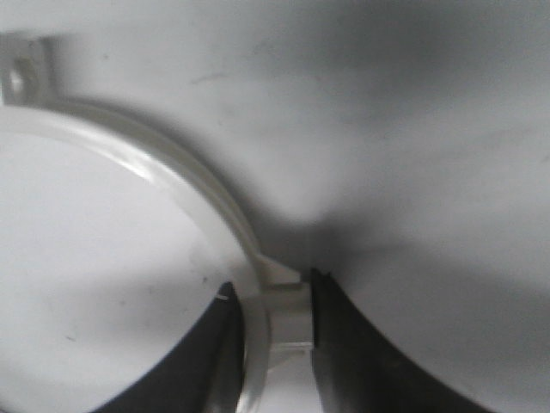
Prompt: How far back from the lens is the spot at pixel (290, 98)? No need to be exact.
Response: 0.12 metres.

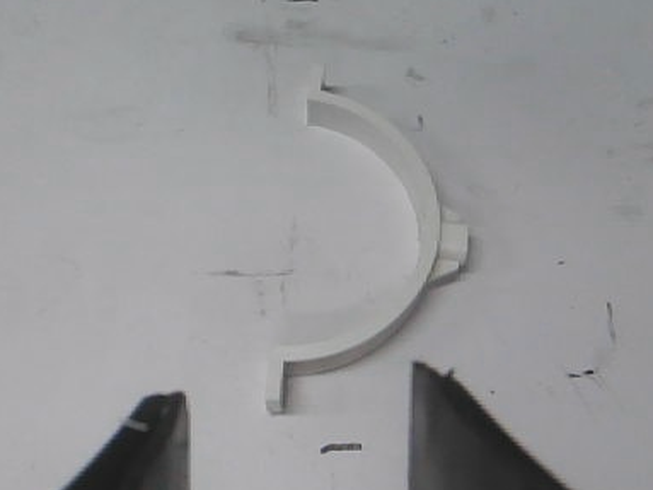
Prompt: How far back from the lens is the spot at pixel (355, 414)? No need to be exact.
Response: 0.33 metres.

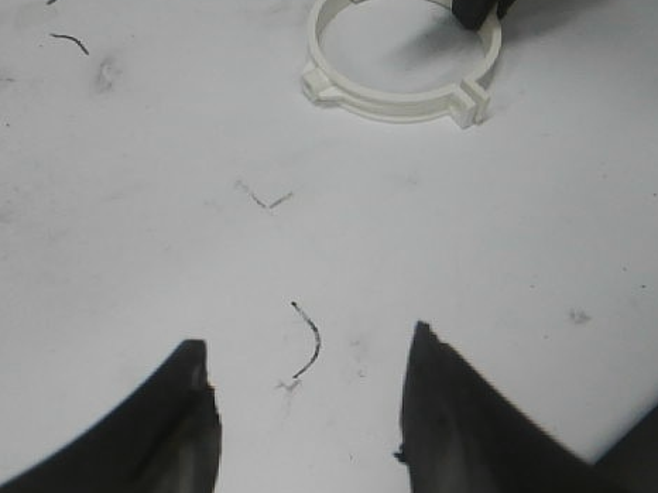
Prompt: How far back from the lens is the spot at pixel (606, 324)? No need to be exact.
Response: 0.36 metres.

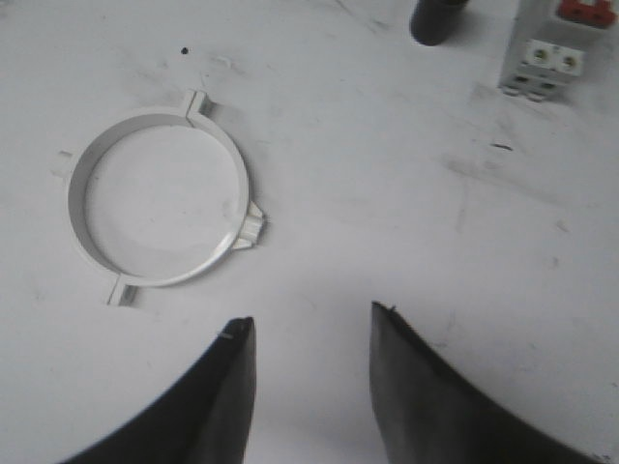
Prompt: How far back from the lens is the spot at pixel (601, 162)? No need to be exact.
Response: 0.33 metres.

